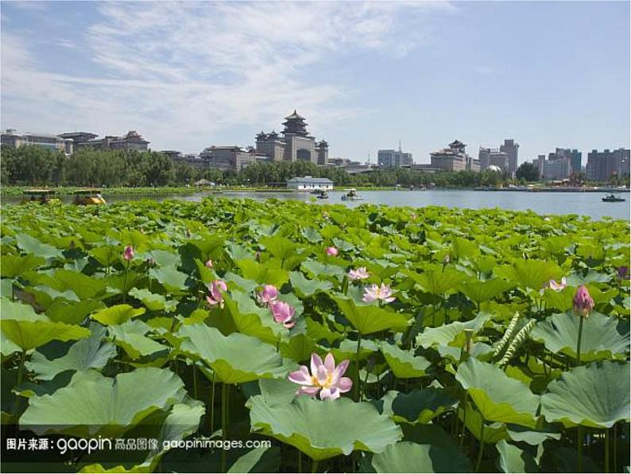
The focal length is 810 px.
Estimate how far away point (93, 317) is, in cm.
249.3
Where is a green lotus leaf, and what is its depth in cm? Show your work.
Pixel: (102, 402)
Endpoints: (20, 421), (182, 385)
Size in the image = √((182 - 20)² + (421 - 385)²) = 166 px
Physical size ≈ 50.0 cm
Distance from the camera = focal length × physical size / size in the image = 810 × 50.0 / 166 = 244.0 cm
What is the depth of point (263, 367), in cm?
244.6
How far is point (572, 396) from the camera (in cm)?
243.5
